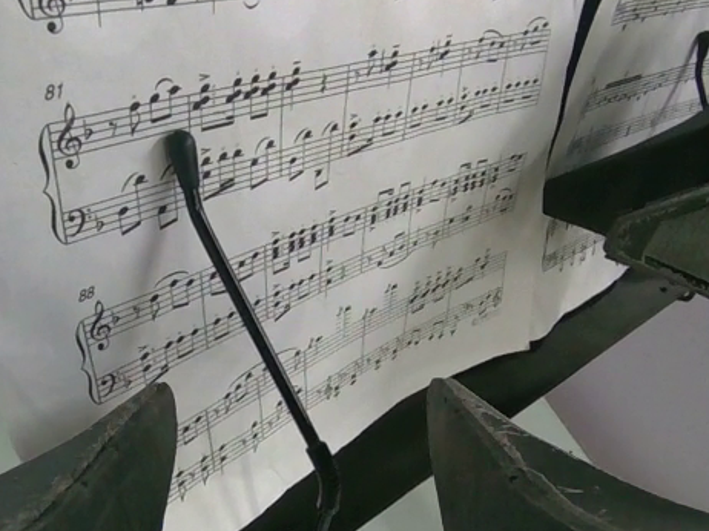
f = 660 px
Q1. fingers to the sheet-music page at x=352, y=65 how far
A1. 8.2 centimetres

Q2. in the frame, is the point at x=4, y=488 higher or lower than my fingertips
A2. lower

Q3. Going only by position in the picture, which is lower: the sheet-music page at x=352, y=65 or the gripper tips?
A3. the gripper tips

